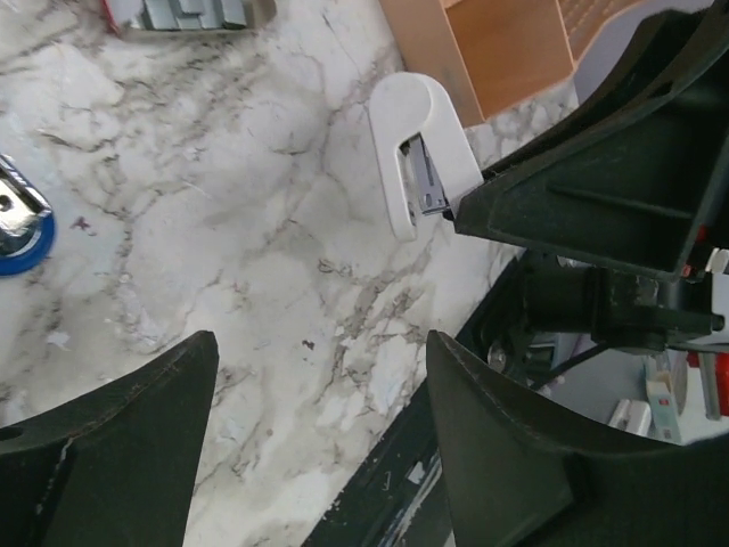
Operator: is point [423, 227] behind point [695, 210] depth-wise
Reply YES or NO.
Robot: YES
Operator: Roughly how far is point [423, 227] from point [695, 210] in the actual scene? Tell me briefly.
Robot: Roughly 21.2 cm.
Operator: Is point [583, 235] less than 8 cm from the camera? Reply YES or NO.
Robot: NO
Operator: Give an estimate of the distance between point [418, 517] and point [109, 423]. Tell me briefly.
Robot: Around 33.0 cm.
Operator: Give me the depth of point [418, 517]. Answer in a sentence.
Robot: It's roughly 35.8 cm from the lens.
